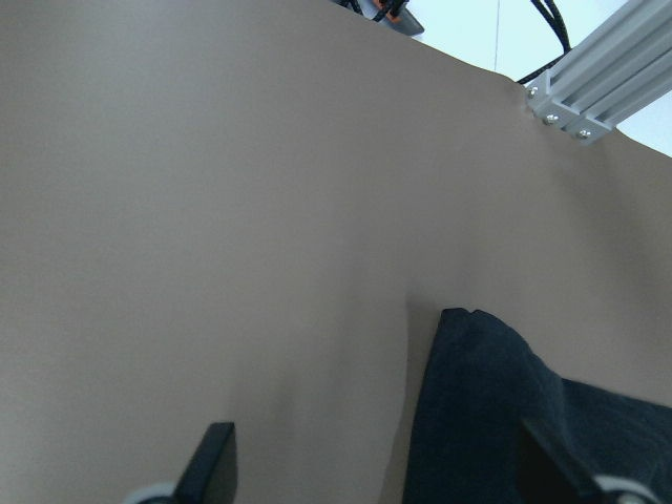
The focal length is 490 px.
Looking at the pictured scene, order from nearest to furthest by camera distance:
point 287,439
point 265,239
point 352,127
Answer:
point 287,439, point 265,239, point 352,127

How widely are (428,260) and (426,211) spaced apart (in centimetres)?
3.4

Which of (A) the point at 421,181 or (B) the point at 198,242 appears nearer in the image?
(B) the point at 198,242

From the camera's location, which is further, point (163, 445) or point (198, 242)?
point (198, 242)

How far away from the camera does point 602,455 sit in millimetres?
295

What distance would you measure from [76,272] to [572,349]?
30.3cm

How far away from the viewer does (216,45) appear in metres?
0.298

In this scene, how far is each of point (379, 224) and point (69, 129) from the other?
6.97 inches

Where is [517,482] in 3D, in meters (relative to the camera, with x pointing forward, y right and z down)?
(0.145, 0.054, 0.068)

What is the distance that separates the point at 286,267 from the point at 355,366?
0.218 feet

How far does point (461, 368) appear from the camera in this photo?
0.905 ft

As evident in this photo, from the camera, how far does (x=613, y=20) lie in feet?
1.025

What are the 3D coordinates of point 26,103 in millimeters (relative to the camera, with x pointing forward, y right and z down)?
(247, -157, -77)

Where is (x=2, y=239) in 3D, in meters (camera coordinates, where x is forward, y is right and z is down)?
(0.224, -0.153, -0.007)

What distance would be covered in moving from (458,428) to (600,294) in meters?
0.163

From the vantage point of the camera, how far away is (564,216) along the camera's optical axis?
360 mm

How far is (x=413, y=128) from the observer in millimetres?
334

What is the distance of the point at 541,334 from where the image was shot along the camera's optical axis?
1.053 feet

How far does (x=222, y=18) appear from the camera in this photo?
30.6cm

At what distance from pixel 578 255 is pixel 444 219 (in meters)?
0.112

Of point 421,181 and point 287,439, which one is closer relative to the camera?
point 287,439

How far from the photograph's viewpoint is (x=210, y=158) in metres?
0.274

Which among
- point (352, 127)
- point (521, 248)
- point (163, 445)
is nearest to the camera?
point (163, 445)
